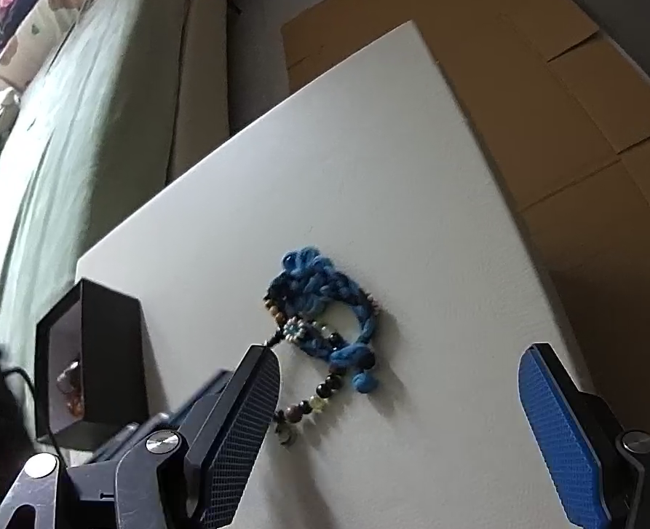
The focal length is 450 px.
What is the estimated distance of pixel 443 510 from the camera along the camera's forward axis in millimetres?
172

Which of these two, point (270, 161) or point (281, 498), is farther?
point (270, 161)

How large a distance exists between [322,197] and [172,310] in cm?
15.0

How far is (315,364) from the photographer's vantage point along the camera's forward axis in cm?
24.0

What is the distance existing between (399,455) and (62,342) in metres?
0.337

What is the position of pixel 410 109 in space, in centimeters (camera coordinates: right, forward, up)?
(5.0, 25.5, 9.3)

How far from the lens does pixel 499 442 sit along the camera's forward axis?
0.552 ft

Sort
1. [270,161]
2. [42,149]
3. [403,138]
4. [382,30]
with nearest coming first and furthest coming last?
[403,138]
[270,161]
[42,149]
[382,30]

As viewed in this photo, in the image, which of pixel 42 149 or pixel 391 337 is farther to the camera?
pixel 42 149

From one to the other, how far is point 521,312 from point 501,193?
6.1 centimetres

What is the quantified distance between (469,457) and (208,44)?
1205 mm

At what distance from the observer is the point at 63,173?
642 mm

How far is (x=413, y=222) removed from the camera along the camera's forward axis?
23.0cm

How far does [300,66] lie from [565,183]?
774mm

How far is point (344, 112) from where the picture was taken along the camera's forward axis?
0.945ft

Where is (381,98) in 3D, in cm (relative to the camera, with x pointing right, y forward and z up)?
(3.4, 27.3, 10.6)

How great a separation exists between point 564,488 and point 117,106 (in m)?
0.790

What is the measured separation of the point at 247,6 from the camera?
1.454m

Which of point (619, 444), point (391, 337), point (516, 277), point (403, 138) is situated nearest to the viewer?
point (619, 444)

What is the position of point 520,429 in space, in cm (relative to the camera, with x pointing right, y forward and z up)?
(7.8, 16.4, -7.0)

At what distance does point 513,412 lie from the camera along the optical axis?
169 mm

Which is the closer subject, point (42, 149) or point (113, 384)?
point (113, 384)

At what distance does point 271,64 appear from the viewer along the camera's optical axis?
3.918 feet
